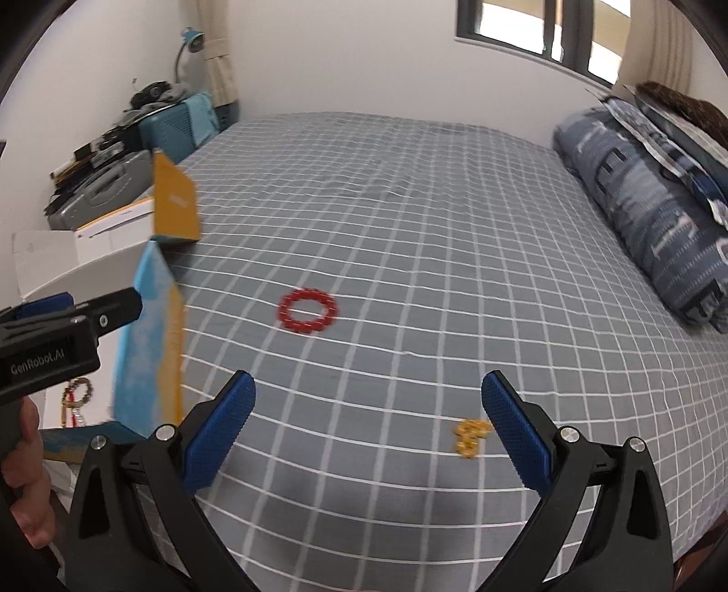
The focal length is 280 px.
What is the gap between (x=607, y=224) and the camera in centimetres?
60.4

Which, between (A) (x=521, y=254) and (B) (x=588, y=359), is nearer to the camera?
(B) (x=588, y=359)

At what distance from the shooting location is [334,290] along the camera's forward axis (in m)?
0.38

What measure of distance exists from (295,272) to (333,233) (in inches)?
4.67

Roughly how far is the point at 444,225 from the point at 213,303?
1.413 feet

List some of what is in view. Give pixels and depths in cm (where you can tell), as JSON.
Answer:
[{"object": "red bead bracelet", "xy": [307, 312]}, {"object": "checked bed cover", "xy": [409, 205], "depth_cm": 57.5}]

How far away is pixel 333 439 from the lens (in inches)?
9.47

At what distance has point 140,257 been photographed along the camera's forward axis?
0.873ft

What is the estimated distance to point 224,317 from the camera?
13.14 inches

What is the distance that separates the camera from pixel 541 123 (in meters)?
0.82

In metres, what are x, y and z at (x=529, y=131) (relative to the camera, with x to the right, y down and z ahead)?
(0.645, -0.675, 0.865)

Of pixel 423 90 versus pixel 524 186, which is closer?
pixel 524 186

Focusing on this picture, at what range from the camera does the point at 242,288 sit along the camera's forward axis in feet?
1.23

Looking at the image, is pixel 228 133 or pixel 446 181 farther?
pixel 228 133

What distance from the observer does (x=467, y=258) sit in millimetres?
447

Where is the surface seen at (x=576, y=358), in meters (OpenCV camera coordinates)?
(0.277, 0.083, 0.300)

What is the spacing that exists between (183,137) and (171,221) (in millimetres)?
853

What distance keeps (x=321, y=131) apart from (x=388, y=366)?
90.7cm
